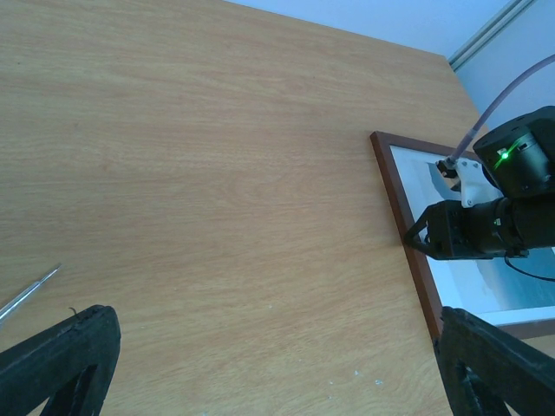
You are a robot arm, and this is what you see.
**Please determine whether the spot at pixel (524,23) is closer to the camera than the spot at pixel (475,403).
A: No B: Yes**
A

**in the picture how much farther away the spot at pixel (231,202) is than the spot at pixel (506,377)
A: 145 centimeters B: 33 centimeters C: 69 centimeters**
B

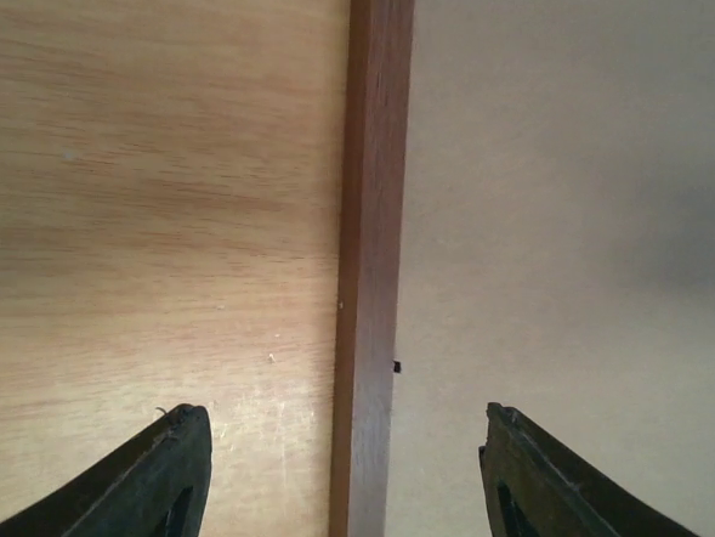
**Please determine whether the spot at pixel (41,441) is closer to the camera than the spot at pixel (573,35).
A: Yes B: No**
A

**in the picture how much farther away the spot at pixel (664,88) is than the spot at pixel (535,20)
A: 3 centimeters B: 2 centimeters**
A

